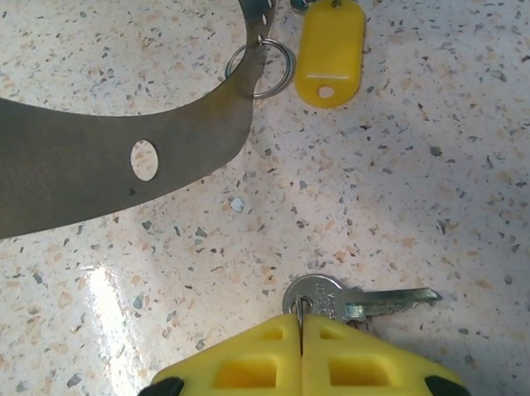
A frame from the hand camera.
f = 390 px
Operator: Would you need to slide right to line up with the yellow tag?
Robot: Yep.
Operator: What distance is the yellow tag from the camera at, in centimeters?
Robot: 13.2cm.
